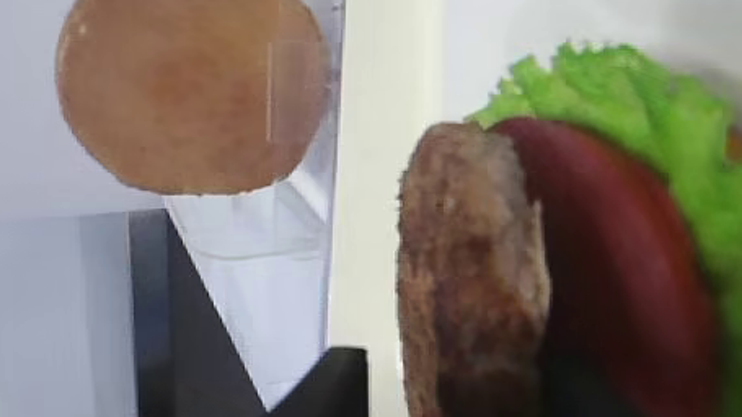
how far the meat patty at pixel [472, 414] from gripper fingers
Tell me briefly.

Approximately 0.3in.

